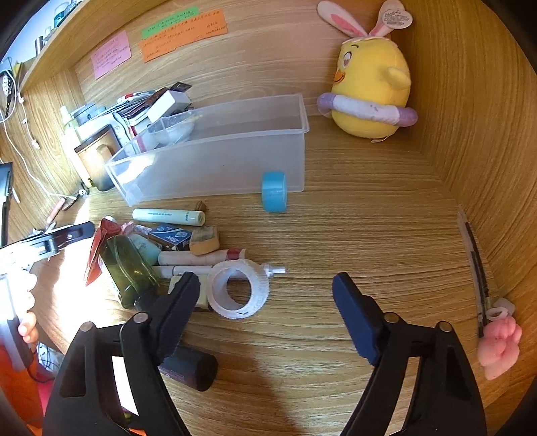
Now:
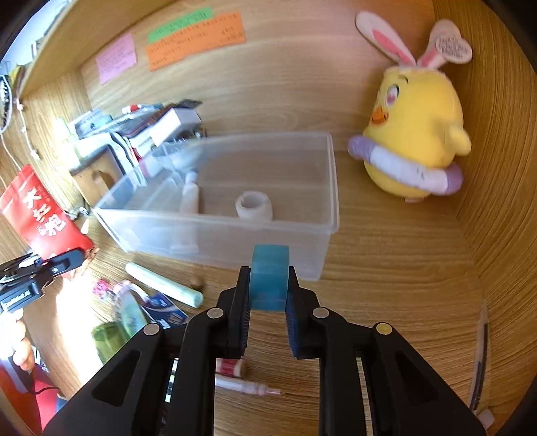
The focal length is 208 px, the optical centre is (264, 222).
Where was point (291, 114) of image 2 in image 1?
[268, 89]
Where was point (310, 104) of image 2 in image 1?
[284, 79]
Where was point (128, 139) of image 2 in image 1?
[127, 119]
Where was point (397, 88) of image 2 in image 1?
[350, 53]
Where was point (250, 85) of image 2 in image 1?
[232, 68]
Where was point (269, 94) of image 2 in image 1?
[248, 74]
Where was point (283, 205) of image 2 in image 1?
hidden
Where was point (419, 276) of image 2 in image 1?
[390, 186]
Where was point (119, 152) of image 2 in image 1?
[119, 130]
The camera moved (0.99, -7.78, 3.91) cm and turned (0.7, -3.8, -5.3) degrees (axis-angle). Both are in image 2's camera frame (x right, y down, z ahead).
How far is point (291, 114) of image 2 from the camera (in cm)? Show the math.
Same point in image 1: (268, 89)
Lens distortion: too large to triangulate
Depth by eye ≈ 31.8 cm
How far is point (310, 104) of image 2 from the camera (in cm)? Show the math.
Same point in image 1: (284, 79)
Lens distortion: too large to triangulate
Depth by eye ≈ 29.7 cm
